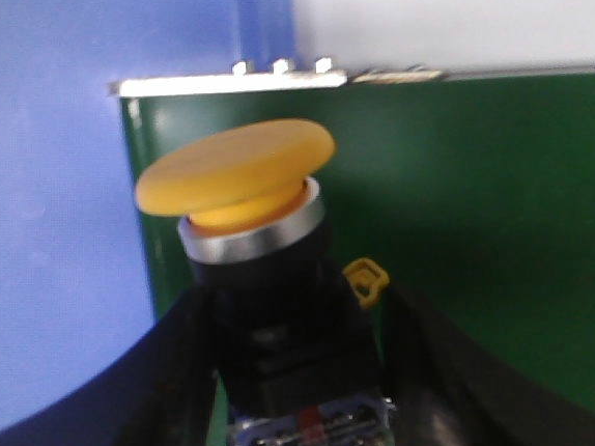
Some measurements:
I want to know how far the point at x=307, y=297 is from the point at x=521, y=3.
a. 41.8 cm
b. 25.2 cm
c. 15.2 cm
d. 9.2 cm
c. 15.2 cm
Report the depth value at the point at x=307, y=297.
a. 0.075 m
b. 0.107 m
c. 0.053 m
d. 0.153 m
b. 0.107 m
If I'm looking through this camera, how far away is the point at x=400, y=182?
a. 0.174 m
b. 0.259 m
a. 0.174 m
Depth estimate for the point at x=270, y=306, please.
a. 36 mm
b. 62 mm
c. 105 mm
c. 105 mm
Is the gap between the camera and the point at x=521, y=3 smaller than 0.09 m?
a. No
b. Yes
a. No
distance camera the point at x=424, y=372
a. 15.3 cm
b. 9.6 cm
b. 9.6 cm
